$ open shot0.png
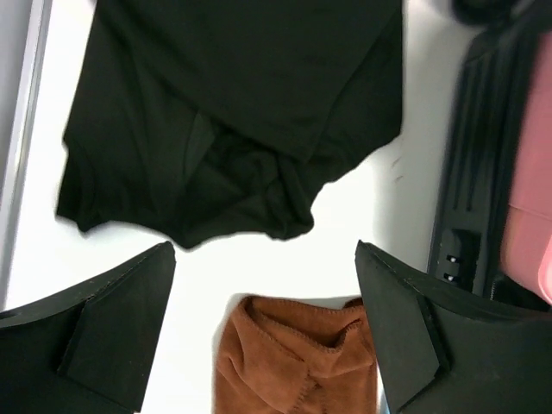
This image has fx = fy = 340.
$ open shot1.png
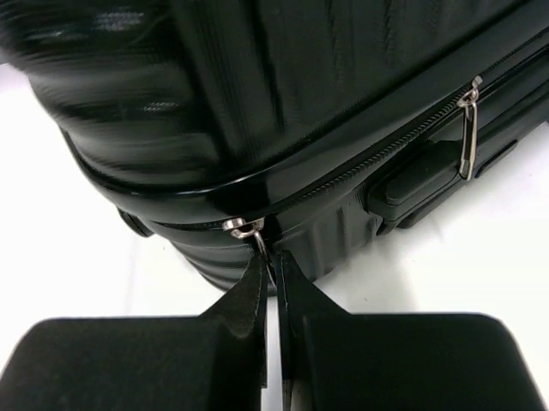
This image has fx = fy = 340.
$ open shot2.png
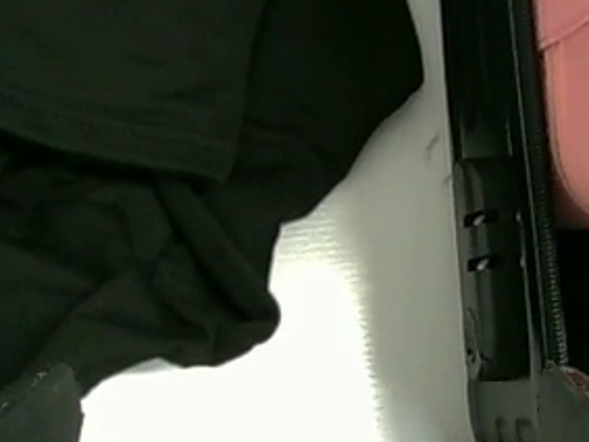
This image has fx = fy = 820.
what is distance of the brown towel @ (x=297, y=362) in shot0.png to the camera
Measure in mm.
302 mm
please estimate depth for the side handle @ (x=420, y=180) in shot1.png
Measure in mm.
154 mm
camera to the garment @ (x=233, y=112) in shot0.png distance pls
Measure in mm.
292 mm
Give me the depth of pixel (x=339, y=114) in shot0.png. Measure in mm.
327 mm
